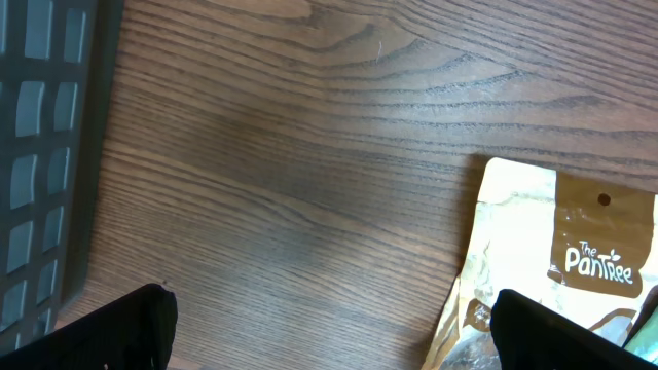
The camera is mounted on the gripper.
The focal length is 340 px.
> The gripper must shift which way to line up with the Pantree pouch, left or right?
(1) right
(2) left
(1) right
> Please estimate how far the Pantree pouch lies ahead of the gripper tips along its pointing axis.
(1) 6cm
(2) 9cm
(2) 9cm
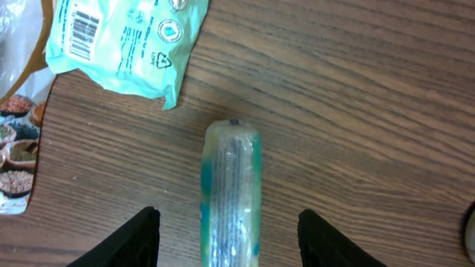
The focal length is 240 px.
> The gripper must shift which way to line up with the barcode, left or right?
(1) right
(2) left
(2) left
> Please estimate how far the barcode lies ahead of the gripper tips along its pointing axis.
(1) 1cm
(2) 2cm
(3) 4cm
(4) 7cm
(4) 7cm
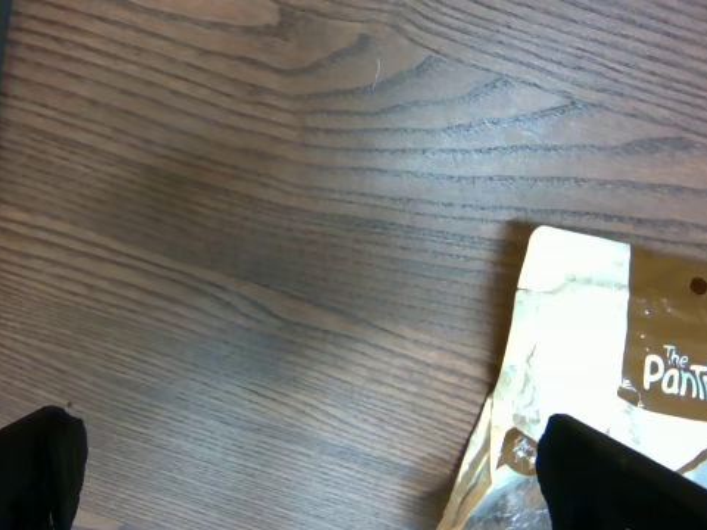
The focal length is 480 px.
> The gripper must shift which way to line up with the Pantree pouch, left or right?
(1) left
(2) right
(2) right
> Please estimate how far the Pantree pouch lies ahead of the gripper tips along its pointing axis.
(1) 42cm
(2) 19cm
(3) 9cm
(3) 9cm
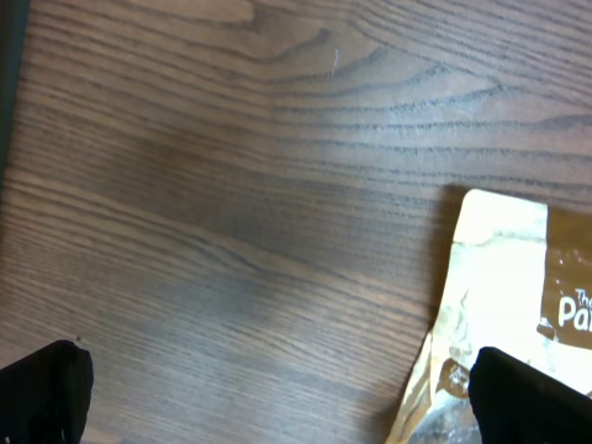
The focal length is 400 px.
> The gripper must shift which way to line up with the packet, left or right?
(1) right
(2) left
(1) right
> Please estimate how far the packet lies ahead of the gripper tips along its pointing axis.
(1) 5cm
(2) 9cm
(2) 9cm
